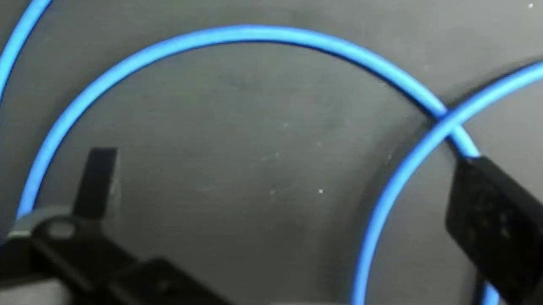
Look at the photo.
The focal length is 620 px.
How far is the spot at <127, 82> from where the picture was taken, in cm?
24.1 cm
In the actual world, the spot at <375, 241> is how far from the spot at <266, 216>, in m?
0.043 m
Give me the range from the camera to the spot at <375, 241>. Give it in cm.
25.4 cm
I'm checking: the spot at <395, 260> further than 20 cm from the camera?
Yes
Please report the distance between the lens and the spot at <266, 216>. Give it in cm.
25.6 cm
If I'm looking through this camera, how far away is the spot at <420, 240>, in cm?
26.1 cm
